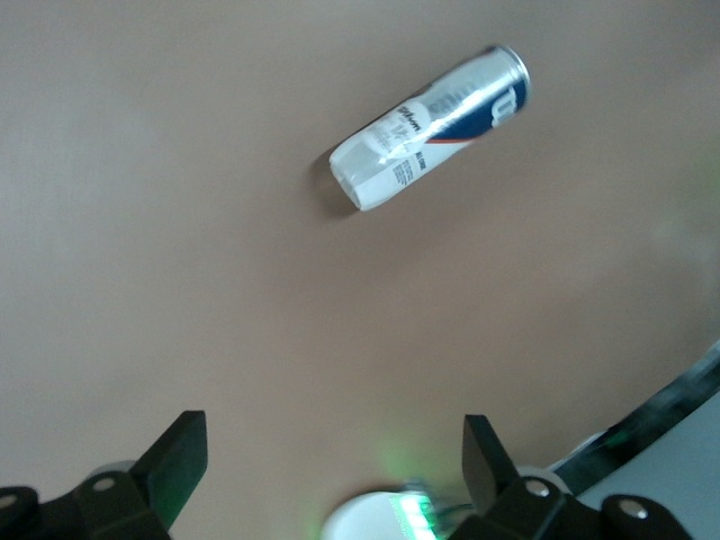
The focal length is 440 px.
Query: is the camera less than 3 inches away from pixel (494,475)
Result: No.
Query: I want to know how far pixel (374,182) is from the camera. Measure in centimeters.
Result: 43.0 centimeters.
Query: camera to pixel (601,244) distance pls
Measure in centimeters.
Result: 64.9 centimeters.
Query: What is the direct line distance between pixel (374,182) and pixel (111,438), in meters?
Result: 0.423 meters.
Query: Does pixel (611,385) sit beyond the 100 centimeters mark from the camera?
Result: No.
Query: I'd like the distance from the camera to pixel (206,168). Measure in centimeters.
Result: 44.1 centimeters.
